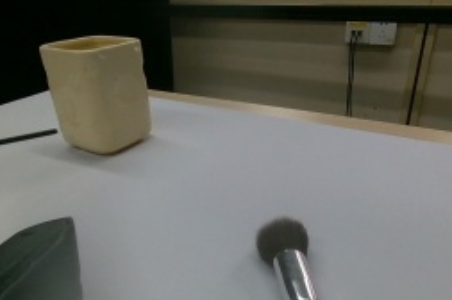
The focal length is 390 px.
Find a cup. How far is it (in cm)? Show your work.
Pixel: (93, 63)
Endpoints: (53, 102), (145, 87)
Apparent span = sqrt((145 - 53)^2 + (102 - 87)^2) = 93 px
Real span ≈ 9.6 cm
Distance from the camera = focal length * real span / apparent span = 390 * 9.6 / 93 = 40.3 cm
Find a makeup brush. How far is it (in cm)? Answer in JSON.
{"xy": [283, 236], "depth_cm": 24.4}
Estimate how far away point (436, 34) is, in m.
1.275
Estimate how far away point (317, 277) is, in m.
0.243
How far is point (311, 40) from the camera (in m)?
1.445
